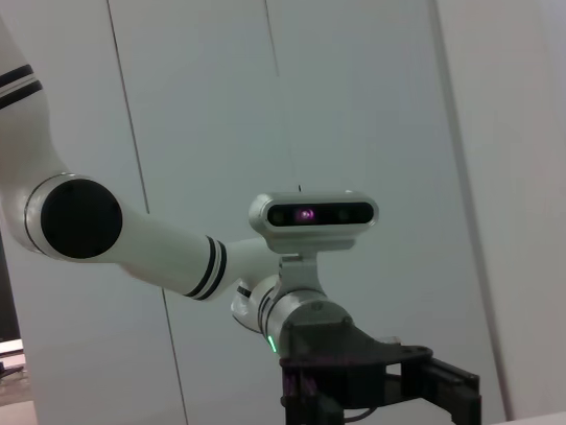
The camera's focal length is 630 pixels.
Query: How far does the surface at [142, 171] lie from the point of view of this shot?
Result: 1.51m.
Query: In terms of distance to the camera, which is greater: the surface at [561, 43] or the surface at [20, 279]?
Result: The surface at [20, 279].
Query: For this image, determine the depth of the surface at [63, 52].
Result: 1.52m.
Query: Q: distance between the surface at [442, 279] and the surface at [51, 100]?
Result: 1.01m.
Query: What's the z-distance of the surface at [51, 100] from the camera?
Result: 1.52m.
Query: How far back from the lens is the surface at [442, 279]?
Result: 1.46m.
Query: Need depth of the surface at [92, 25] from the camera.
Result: 1.52m.
